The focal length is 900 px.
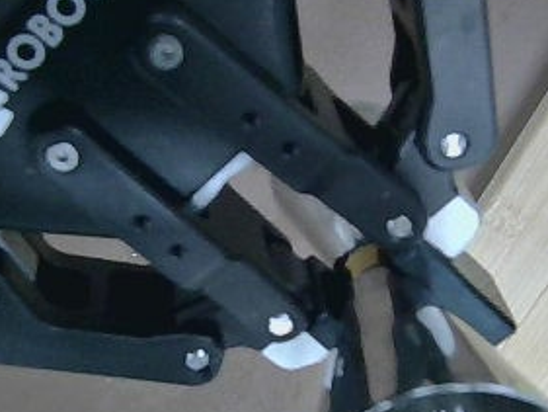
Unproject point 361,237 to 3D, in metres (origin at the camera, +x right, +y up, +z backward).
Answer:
(0.018, -0.007, -0.188)

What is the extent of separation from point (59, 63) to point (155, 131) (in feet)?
0.064

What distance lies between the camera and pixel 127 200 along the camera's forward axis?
0.520 feet

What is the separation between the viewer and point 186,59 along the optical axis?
0.481 feet

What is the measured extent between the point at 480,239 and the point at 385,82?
77 mm

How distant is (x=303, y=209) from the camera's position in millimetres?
199

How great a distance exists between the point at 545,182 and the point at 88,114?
0.259 meters

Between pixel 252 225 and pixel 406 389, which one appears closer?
pixel 406 389

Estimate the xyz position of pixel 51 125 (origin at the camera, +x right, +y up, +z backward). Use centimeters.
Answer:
(-3.7, 1.3, -15.1)

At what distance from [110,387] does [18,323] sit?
282 mm

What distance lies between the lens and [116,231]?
16.2 centimetres

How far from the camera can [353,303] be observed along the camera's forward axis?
177 millimetres

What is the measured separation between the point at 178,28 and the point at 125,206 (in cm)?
3.3

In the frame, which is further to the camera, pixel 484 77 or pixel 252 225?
pixel 252 225

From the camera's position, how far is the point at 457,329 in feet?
0.547

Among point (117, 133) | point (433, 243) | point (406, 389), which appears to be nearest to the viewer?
point (406, 389)

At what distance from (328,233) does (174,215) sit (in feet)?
0.143

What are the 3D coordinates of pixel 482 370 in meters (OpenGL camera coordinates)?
(0.033, -0.026, -0.140)

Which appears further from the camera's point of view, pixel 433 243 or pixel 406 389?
pixel 433 243

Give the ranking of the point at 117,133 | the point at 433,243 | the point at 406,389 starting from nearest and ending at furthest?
the point at 406,389
the point at 117,133
the point at 433,243

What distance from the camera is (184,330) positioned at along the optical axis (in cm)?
18.3

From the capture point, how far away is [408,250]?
17.8cm

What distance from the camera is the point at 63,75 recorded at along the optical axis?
15.0 cm
